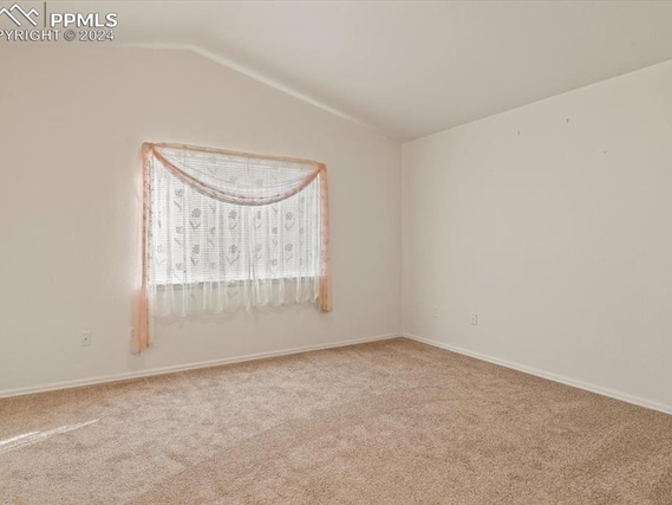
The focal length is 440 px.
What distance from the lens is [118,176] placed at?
3637 millimetres

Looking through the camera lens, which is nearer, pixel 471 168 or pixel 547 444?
pixel 547 444

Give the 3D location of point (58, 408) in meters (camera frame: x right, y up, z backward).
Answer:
(-1.87, -1.05, -3.01)

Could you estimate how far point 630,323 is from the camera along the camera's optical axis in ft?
9.78

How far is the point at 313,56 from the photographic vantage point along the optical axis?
3641 mm

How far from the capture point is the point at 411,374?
367cm

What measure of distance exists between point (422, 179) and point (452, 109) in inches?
38.5

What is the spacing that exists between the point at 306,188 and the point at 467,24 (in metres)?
2.17

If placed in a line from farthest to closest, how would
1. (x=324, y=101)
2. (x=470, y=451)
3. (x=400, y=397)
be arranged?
1. (x=324, y=101)
2. (x=400, y=397)
3. (x=470, y=451)

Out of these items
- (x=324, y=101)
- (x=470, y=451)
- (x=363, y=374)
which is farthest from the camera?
(x=324, y=101)

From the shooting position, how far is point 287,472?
211cm

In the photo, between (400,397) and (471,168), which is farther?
(471,168)

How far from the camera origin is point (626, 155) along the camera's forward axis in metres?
2.99

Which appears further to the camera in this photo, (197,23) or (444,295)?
(444,295)

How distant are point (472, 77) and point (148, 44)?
106 inches

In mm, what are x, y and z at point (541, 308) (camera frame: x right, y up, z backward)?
(1697, -458, -3586)

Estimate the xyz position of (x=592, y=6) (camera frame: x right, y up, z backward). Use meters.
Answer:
(1.43, 1.37, -2.42)

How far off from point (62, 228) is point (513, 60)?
3578 mm

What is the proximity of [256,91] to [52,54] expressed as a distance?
64.0 inches

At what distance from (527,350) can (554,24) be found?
248 centimetres

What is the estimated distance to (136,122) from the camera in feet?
12.1

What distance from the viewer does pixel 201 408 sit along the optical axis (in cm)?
298

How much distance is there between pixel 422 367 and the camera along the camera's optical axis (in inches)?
152
